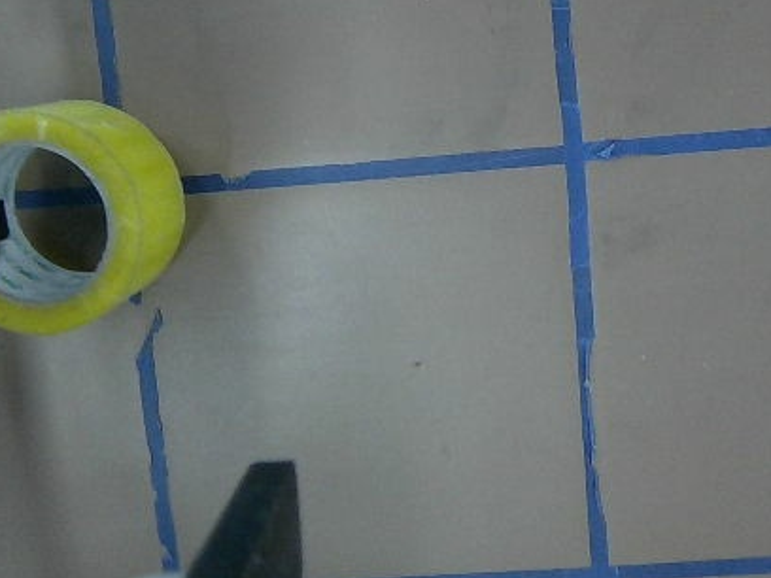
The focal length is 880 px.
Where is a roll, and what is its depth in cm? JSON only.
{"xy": [31, 295], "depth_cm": 43.8}
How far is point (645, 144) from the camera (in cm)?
46.6
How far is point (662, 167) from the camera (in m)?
0.467
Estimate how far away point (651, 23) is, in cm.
45.9
